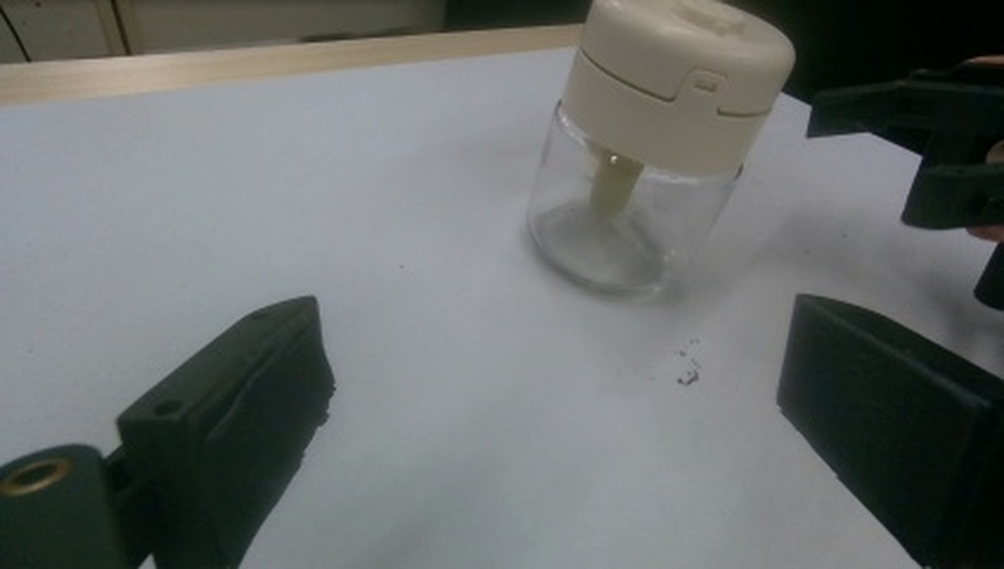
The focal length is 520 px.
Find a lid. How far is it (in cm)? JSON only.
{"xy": [680, 67], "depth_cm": 17.0}
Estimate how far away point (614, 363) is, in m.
0.213
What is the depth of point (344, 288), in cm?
21.3
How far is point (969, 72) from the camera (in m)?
0.245
